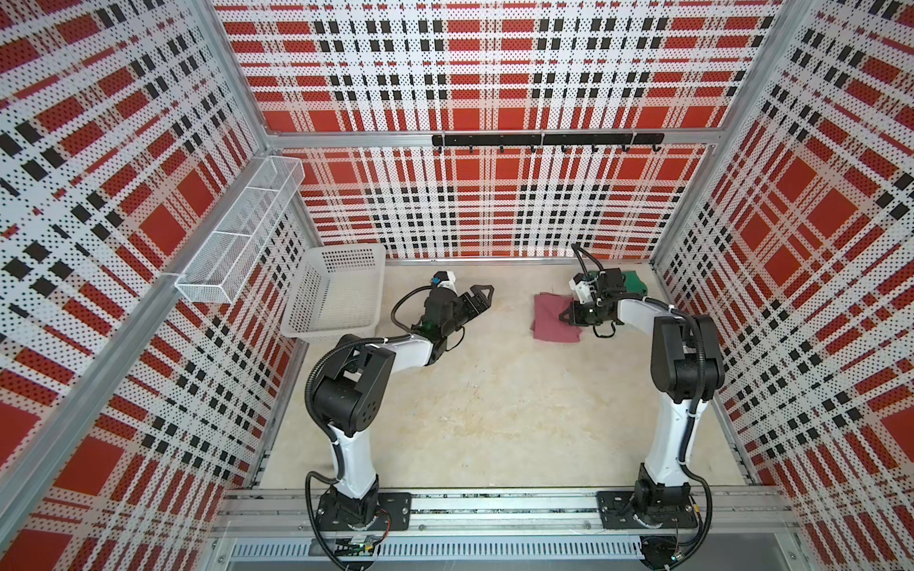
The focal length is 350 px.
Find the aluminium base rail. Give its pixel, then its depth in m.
(294, 511), 0.764 m
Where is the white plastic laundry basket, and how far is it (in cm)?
(337, 290), 115.9 cm
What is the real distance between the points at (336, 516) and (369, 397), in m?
0.42
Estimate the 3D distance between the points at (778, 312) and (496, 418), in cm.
68.6
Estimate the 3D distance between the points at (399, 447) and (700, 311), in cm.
93.8
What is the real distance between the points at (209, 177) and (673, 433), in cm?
104.0
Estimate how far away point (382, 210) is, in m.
1.12
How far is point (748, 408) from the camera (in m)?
0.86
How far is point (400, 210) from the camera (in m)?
1.13
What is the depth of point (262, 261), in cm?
91.8
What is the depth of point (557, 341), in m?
1.03
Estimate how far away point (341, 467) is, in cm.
57.6
